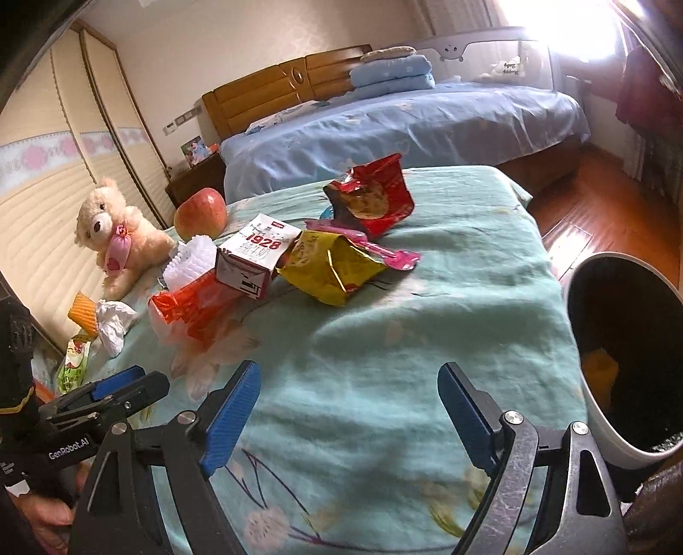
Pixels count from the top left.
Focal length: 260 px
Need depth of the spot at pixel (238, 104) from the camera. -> That's 1758 millimeters.
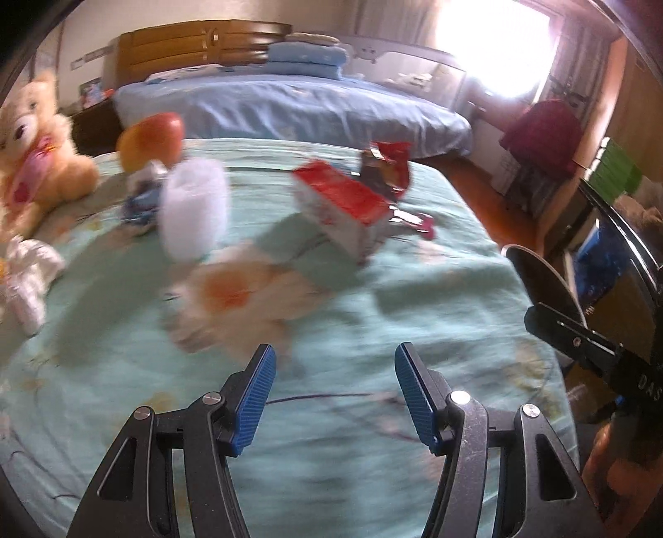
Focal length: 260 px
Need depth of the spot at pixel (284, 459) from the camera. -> That's 106 millimeters.
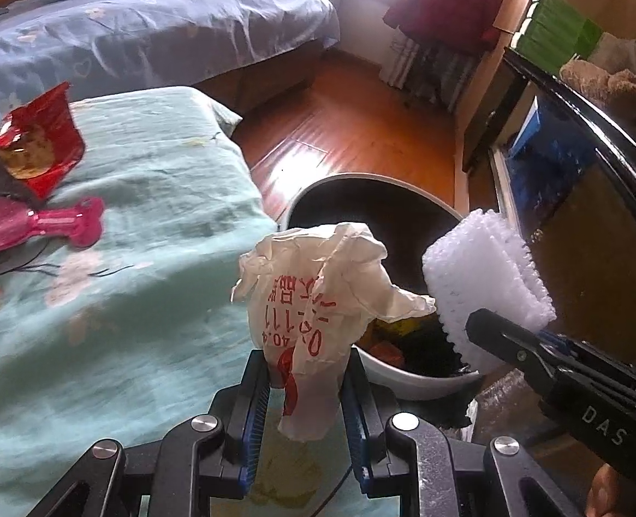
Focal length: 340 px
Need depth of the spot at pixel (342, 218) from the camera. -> That's 314 millimeters.
